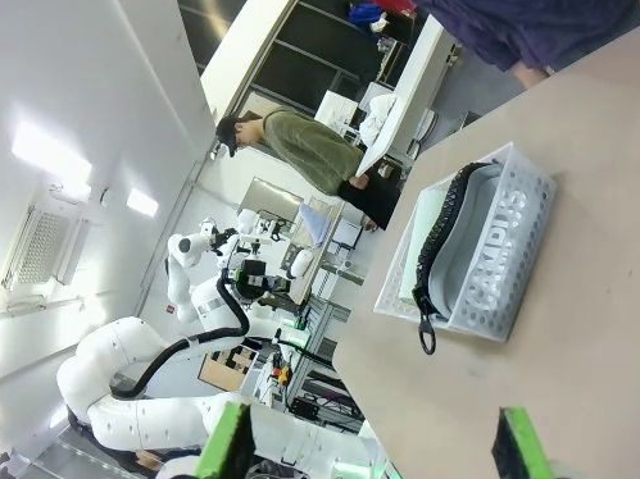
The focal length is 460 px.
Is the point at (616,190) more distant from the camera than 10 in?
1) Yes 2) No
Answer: 1
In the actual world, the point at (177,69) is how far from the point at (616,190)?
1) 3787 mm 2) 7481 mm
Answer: 1
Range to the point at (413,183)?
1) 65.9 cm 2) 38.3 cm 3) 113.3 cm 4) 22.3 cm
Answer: 3
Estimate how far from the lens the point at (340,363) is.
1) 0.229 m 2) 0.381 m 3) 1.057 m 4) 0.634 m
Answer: 3
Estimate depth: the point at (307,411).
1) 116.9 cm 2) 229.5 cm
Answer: 2
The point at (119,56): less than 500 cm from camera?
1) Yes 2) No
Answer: 1
